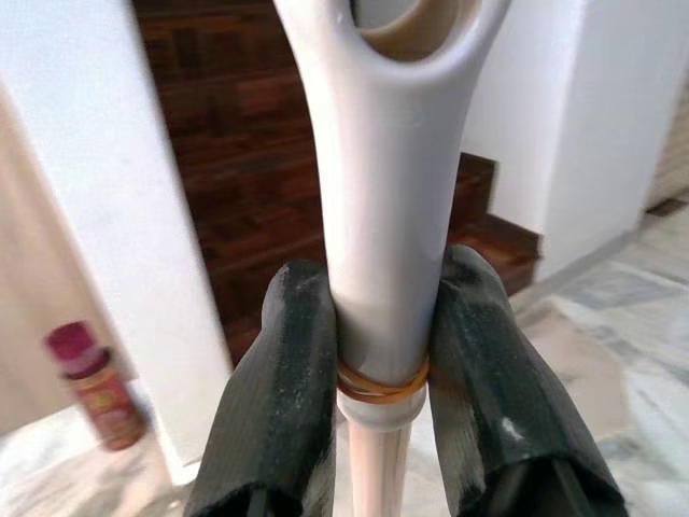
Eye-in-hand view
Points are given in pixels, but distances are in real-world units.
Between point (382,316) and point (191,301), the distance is 0.68 metres.
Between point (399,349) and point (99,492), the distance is 1.10 metres.
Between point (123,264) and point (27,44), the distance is 0.29 metres.
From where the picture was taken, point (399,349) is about 0.08 metres away.
